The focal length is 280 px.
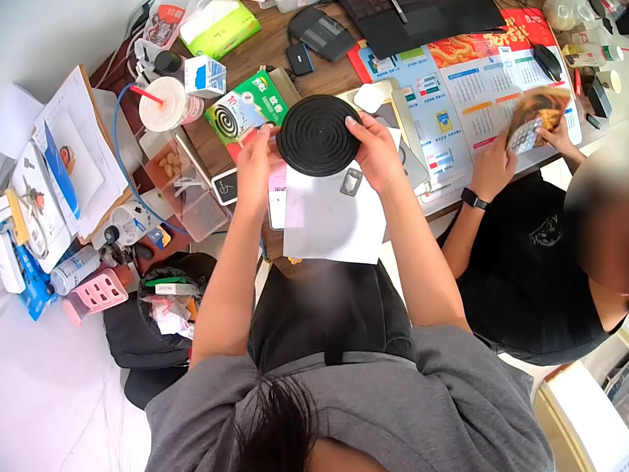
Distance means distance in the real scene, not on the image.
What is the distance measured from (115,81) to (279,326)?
0.740 metres

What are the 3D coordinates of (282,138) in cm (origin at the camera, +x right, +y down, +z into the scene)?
(-4.5, -13.6, 36.8)

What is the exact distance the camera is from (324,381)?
26.1 cm

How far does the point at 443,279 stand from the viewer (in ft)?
1.129

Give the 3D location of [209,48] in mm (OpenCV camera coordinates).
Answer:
(-193, -344, 388)

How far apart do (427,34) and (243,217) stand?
1.645ft

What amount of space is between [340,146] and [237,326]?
11.44 inches

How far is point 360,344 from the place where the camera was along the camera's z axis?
42.1 centimetres

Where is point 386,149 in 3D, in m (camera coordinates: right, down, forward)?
(0.096, -0.117, 0.349)

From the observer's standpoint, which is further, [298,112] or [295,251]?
[295,251]

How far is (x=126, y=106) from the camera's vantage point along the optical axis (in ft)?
1.720

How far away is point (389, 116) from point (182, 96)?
14.63 inches

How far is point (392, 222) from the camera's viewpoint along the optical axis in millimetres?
382

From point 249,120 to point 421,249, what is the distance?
0.369 m

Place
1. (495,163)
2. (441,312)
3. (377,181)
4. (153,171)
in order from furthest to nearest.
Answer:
(153,171) > (495,163) > (377,181) > (441,312)

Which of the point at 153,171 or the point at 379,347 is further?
the point at 153,171

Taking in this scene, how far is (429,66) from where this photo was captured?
0.447m

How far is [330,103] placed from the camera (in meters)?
0.362

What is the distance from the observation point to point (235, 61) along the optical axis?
0.455 meters

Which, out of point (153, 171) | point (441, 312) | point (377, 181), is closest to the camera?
point (441, 312)

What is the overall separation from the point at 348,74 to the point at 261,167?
0.283 m

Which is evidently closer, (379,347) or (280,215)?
(379,347)

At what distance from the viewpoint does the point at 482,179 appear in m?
0.450
